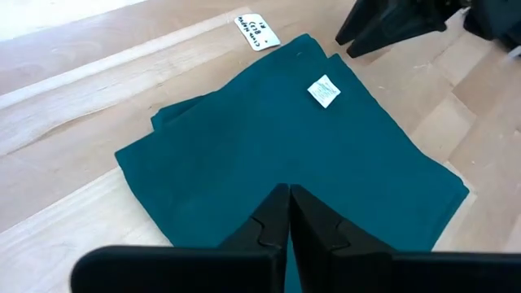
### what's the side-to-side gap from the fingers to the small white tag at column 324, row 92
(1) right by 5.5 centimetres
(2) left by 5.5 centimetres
(1)

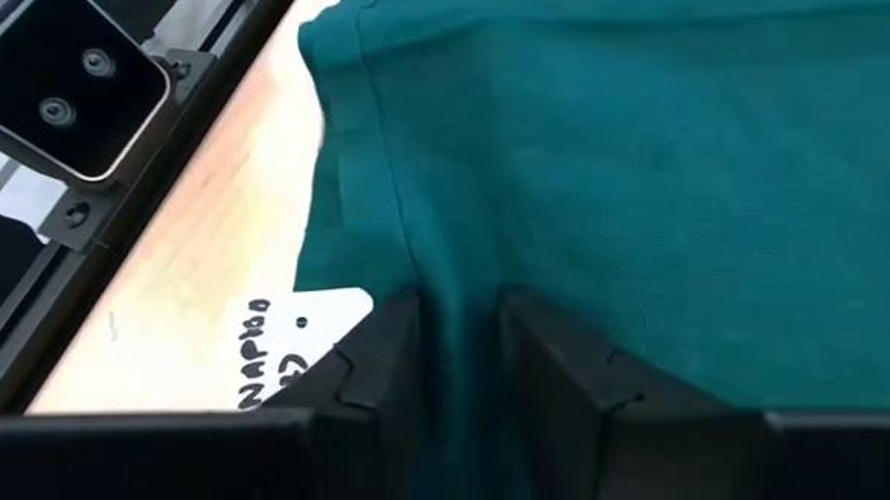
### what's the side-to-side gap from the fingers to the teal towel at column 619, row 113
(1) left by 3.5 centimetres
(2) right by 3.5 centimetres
(2)

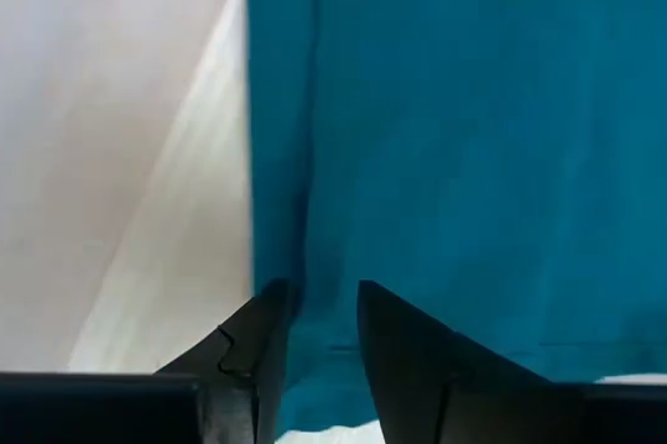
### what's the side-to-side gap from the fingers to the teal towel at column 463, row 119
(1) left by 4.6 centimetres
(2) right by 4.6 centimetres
(2)

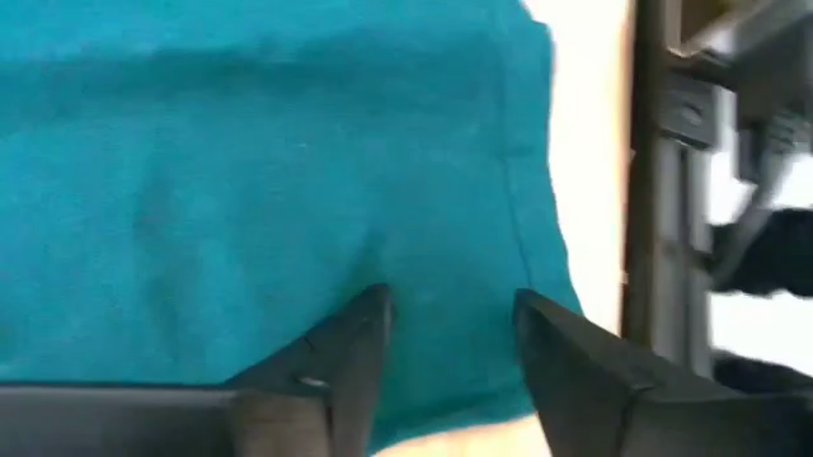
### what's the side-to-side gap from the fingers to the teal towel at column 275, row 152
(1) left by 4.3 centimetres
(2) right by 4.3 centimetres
(1)

